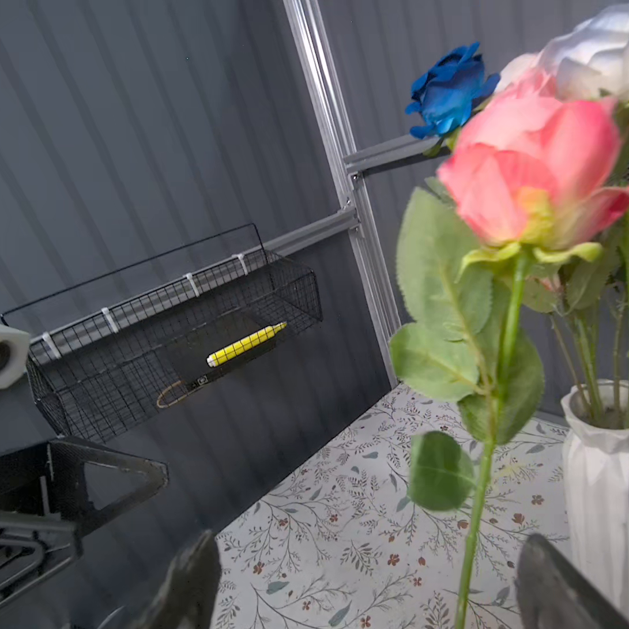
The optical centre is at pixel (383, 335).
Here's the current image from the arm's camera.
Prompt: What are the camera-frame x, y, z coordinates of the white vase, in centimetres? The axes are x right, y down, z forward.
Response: (19.4, 9.4, 30.1)

